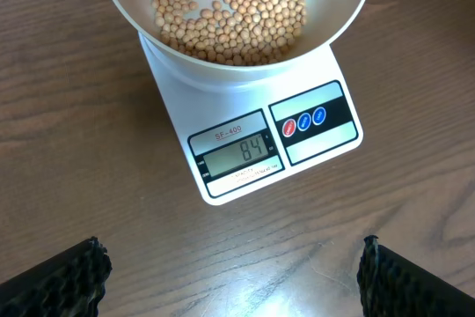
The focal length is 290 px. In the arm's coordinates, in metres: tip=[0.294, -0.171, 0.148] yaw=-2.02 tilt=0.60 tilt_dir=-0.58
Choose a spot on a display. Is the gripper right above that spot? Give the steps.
Display: pixel (246, 151)
Where the gripper would land: (218, 221)
Error right in the picture ≈ 0.022 m
Error up in the picture ≈ 0.061 m
Picture right, in the arm's axes = (cos(yaw), sin(yaw)) = (cos(-2.02), sin(-2.02)) = (-0.434, -0.901)
Picture up, in the arm's axes = (-sin(yaw), cos(yaw)) = (0.901, -0.434)
Move = error right · picture right + error up · picture up = 0.022 · (-0.434, -0.901) + 0.061 · (0.901, -0.434) = (0.045, -0.046) m
Goal = tip + move = (0.294, -0.171) + (0.045, -0.046) = (0.339, -0.217) m
Length of the move = √(0.045² + (-0.046)²) = 0.064 m
Lined up (within 0.02 m)? 0.064 ≥ 0.02, so no
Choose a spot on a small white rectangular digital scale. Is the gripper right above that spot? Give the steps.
Small white rectangular digital scale: pixel (262, 129)
Where the gripper would land: (218, 221)
Error right in the picture ≈ 0.036 m
Error up in the picture ≈ 0.080 m
Picture right, in the arm's axes = (cos(yaw), sin(yaw)) = (cos(-2.02), sin(-2.02)) = (-0.434, -0.901)
Picture up, in the arm's axes = (-sin(yaw), cos(yaw)) = (0.901, -0.434)
Move = error right · picture right + error up · picture up = 0.036 · (-0.434, -0.901) + 0.080 · (0.901, -0.434) = (0.056, -0.067) m
Goal = tip + move = (0.294, -0.171) + (0.056, -0.067) = (0.350, -0.238) m
Length of the move = √(0.056² + (-0.067)²) = 0.087 m
Lined up (within 0.02 m)? 0.087 ≥ 0.02, so no
